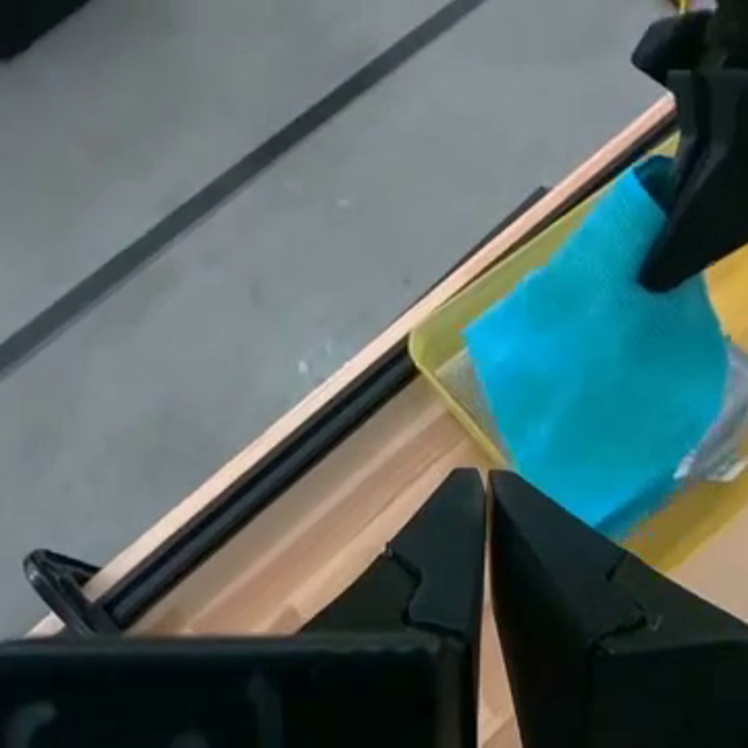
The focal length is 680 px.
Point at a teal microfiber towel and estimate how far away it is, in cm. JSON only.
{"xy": [597, 352], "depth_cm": 26.6}
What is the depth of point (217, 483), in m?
0.43
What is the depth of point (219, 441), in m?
1.38
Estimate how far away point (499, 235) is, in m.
0.48
